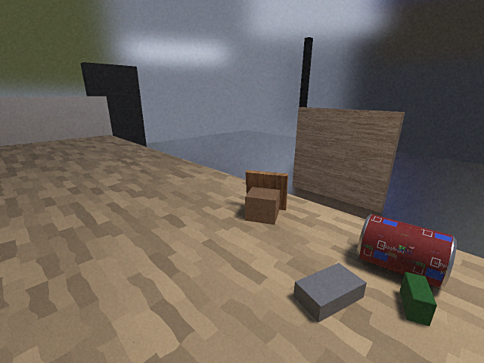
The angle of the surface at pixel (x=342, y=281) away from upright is 90 degrees.
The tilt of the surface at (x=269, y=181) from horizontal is 77 degrees.
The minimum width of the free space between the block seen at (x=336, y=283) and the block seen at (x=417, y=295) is 4.6 cm.
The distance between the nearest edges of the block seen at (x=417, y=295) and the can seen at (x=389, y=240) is 1.0 cm.
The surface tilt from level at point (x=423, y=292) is 0 degrees.
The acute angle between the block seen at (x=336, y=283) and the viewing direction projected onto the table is 61 degrees.
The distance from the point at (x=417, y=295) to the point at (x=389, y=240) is 7.9 cm.
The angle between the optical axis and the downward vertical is 70 degrees.
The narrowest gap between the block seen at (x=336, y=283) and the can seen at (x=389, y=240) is 4.5 cm.
